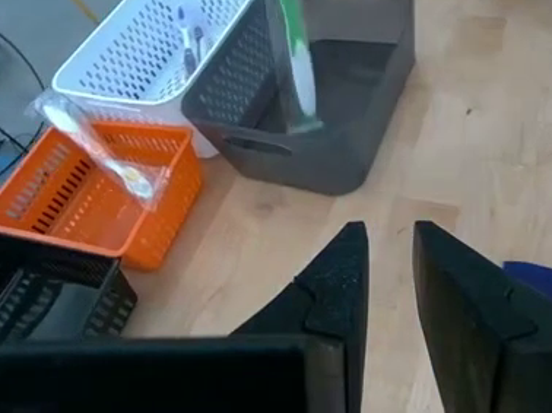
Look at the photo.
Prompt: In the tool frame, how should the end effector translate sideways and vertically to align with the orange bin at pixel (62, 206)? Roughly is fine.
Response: left: 0.26 metres; down: 0.13 metres

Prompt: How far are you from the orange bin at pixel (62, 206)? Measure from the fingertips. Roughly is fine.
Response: ~0.41 metres

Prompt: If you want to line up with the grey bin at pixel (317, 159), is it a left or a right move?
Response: left

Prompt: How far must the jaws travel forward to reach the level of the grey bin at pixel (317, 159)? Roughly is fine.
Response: ~0.21 metres

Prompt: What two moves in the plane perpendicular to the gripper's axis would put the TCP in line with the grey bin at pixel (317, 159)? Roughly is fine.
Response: left: 0.03 metres; down: 0.06 metres

